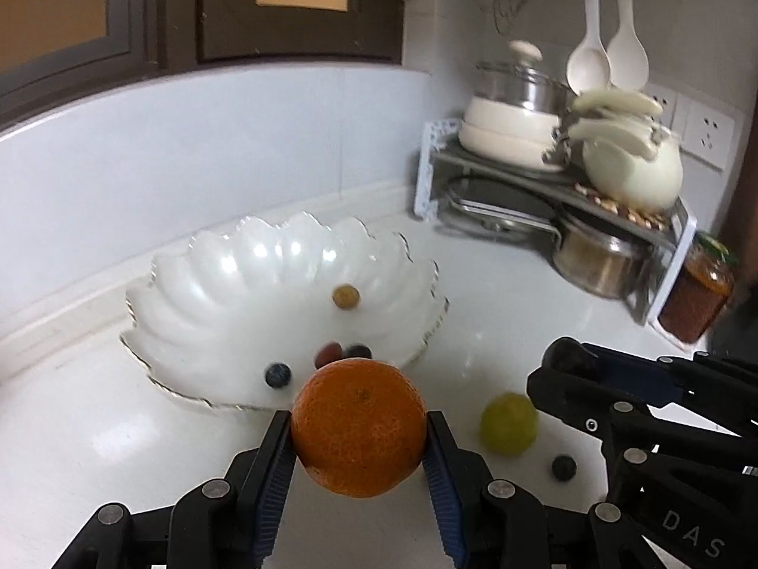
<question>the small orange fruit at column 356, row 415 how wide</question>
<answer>about 4.0cm</answer>
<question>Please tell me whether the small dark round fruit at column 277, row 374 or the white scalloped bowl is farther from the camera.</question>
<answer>the white scalloped bowl</answer>
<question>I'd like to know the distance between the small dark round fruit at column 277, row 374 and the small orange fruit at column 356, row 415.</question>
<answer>about 20.3cm</answer>
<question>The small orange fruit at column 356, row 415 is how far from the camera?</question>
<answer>about 10.1cm</answer>
